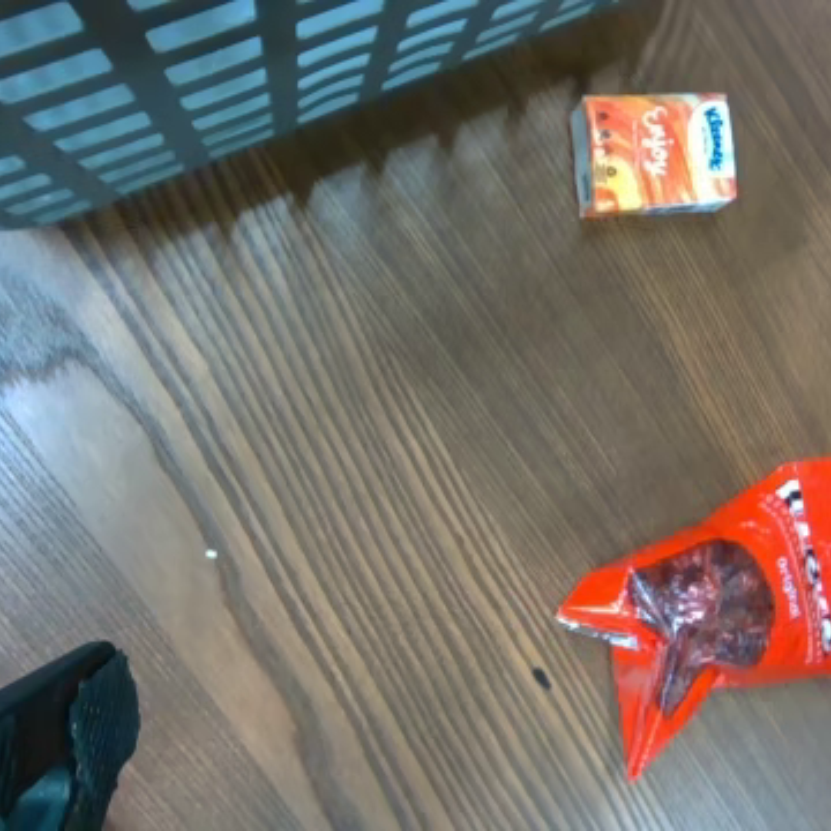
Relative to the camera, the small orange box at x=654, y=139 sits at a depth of 34.6 cm.
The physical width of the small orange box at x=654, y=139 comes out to 7.6 cm.
